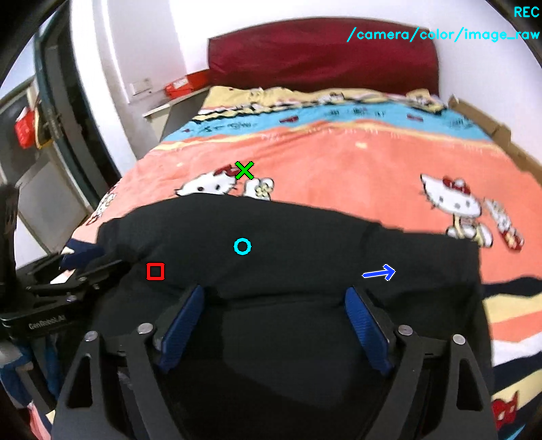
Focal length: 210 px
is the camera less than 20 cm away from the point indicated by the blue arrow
Yep.

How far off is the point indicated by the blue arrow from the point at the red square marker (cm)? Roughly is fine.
Around 16 cm.

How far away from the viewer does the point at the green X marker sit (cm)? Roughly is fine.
About 46 cm.

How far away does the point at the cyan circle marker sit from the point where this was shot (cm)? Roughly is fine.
About 13 cm.

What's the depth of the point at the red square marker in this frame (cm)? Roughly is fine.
13 cm or so.

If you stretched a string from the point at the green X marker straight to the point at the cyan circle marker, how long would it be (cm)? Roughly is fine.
Around 36 cm.

